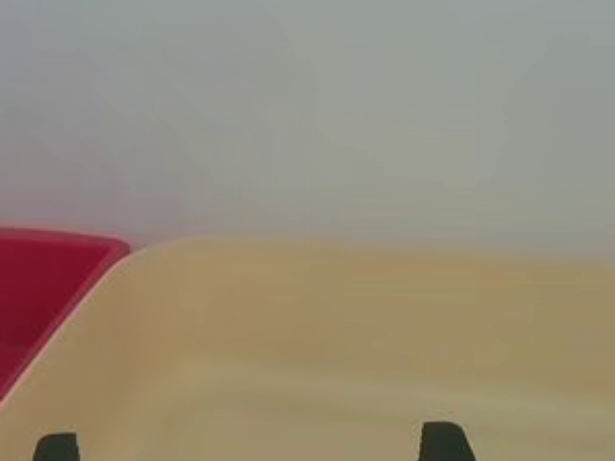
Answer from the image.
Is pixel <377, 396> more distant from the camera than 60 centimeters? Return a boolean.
False
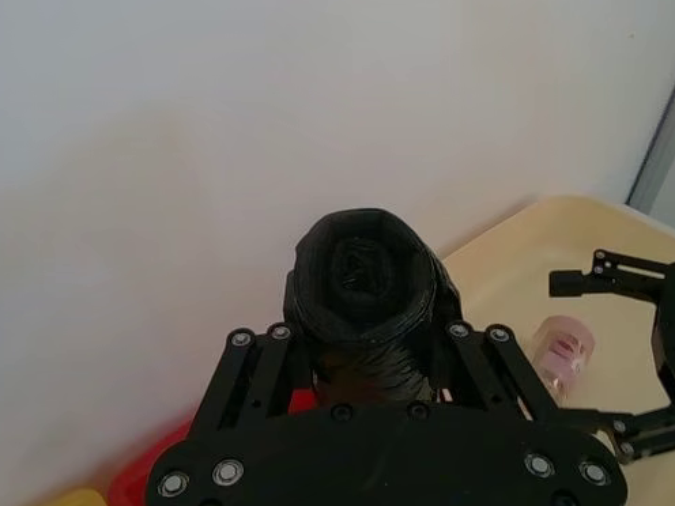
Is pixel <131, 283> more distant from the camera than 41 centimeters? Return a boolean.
False
